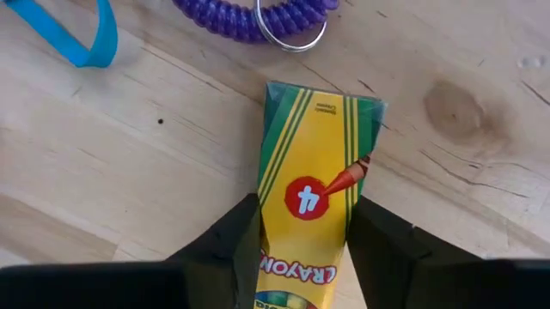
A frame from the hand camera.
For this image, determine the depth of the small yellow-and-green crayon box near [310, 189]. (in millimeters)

approx. 87 mm

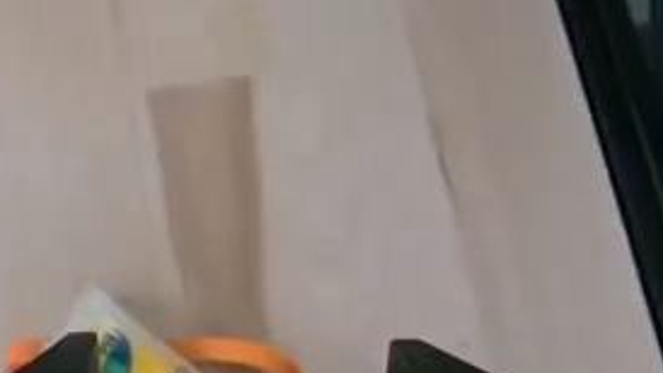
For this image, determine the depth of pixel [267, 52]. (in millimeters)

approx. 242 mm

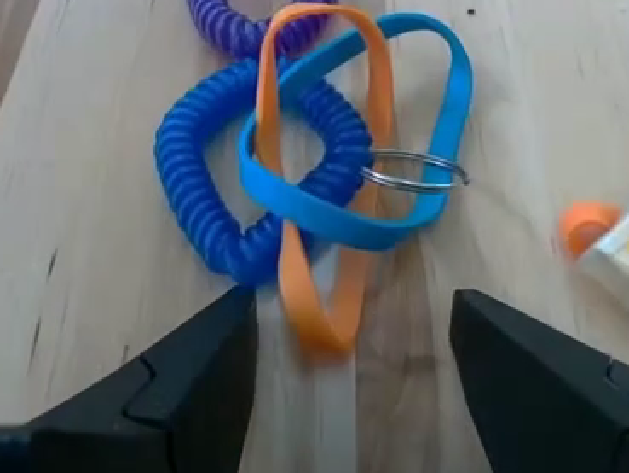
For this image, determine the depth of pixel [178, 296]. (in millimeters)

approx. 113 mm

